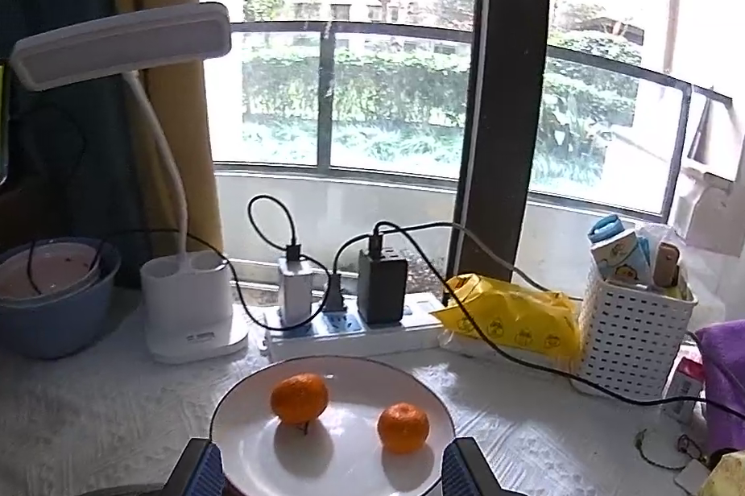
[request] Hmm, which would you say is smaller in real life, the orange seen at (403,424) or the white basket seen at (631,330)?
[reply] the orange
[request] Locate the yellow bag seen at (528,319) first; is the orange seen at (403,424) on its left or right side in the image?
[reply] left
[request] Seen from the wrist camera, is moving the orange seen at (403,424) toward the white basket seen at (631,330) a move to the right or to the left?
[reply] right
[request] Considering only the image's vertical axis, to reach the orange seen at (403,424), which way does the white basket seen at (631,330) need to move?
[reply] down
[request] Which direction on screen, down or up, brings the orange seen at (403,424) to the yellow bag seen at (528,319)?
[reply] up
